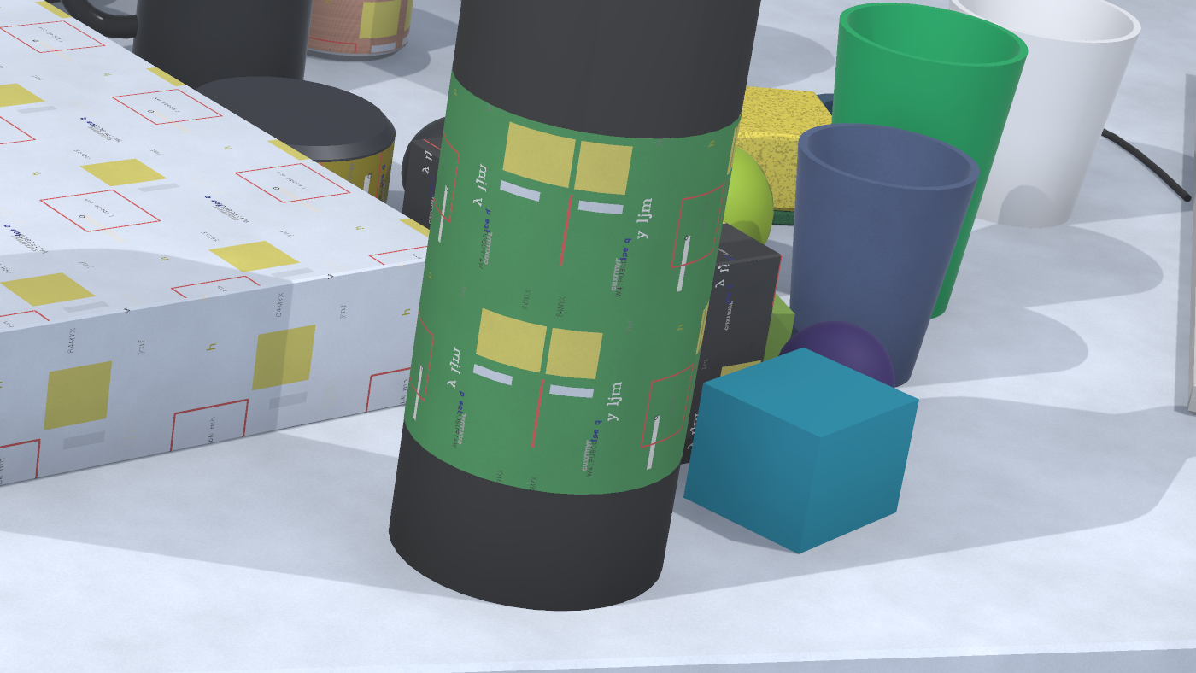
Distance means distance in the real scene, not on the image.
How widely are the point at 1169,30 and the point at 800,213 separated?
1.849ft

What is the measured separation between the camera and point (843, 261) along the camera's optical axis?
3.966 feet

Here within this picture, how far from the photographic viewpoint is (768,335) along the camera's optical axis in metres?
1.201

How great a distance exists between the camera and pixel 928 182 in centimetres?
124.7

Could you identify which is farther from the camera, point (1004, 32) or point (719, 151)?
point (1004, 32)

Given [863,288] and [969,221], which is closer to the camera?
[863,288]

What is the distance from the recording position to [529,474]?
1.016m

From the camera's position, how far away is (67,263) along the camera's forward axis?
1089mm

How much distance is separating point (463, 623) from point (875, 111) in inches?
13.09

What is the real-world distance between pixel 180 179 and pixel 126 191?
0.025 m

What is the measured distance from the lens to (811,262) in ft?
3.999

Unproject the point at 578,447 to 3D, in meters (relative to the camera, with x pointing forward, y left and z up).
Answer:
(1.014, 0.006, -0.033)

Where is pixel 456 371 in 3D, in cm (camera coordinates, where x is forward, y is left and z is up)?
(101.6, 4.3, -1.1)

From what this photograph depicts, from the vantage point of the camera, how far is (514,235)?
0.991 meters

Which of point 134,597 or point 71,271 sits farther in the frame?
point 71,271

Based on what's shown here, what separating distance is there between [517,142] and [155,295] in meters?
0.156

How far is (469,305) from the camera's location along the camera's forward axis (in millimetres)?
1007

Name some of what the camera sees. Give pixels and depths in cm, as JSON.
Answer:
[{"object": "block", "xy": [800, 449], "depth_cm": 108.7}]
